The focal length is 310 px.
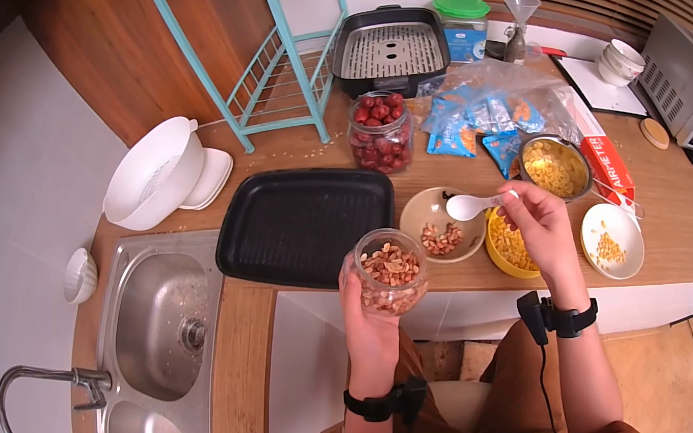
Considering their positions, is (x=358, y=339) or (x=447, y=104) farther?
(x=447, y=104)

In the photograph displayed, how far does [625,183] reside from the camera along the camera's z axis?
1.390 ft

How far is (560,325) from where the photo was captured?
0.930 feet

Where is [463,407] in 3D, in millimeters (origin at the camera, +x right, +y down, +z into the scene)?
(262, 444, 593)

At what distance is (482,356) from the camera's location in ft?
3.341

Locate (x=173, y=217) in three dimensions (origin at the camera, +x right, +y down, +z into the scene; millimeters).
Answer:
(-420, -12, 673)

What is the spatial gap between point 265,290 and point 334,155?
0.299 m

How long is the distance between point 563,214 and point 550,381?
0.252m

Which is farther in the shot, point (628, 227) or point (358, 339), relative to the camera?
point (628, 227)

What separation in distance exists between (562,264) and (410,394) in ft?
0.816

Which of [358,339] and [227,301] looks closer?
[358,339]

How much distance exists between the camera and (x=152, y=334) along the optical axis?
2.307 feet

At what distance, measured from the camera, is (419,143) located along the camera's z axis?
1.959 feet

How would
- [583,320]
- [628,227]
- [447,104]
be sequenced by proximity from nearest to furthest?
[583,320] → [628,227] → [447,104]

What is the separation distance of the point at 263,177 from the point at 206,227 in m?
0.161

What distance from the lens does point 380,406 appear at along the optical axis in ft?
1.127

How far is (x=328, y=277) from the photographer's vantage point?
1.666 feet

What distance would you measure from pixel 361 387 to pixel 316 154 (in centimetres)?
46.2

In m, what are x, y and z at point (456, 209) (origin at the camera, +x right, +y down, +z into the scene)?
(0.162, -0.013, 0.444)

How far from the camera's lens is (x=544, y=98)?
52.4 cm

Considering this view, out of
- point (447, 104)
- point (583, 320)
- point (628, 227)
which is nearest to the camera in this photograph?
point (583, 320)

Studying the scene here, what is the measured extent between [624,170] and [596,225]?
0.152 m

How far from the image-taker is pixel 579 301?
0.266m
